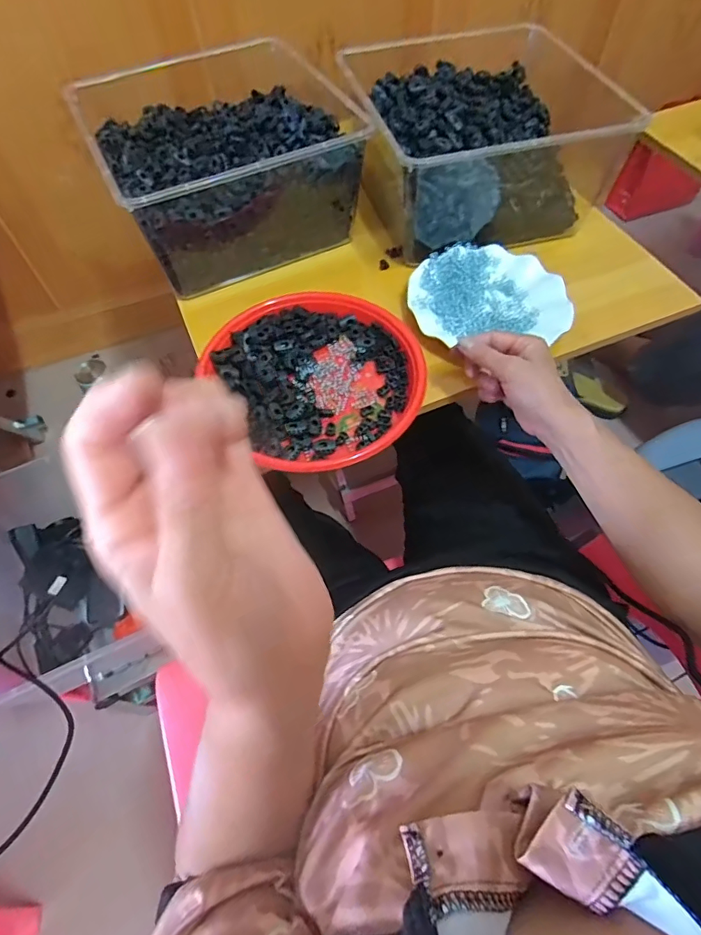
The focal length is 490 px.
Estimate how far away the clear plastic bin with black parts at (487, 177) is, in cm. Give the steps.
Opposite edges: (364, 161), (648, 113)
Actual size ≈ 37.7 cm
Size in the image = √((648 - 364)² + (161 - 113)²) = 288 px
Depth = focal length · actual size / size in the image = 490 · 37.7 / 288 = 64.1 cm
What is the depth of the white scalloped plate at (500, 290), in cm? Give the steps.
Opposite edges: (406, 302), (570, 298)
Actual size ≈ 19.7 cm
Size in the image = √((570 - 406)² + (302 - 298)²) = 164 px
Depth = focal length · actual size / size in the image = 490 · 19.7 / 164 = 58.9 cm
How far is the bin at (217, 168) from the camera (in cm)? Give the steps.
Opposite edges: (112, 198), (362, 109)
Actual size ≈ 34.2 cm
Size in the image = √((362 - 112)² + (198 - 109)²) = 265 px
Depth = focal length · actual size / size in the image = 490 · 34.2 / 265 = 63.2 cm
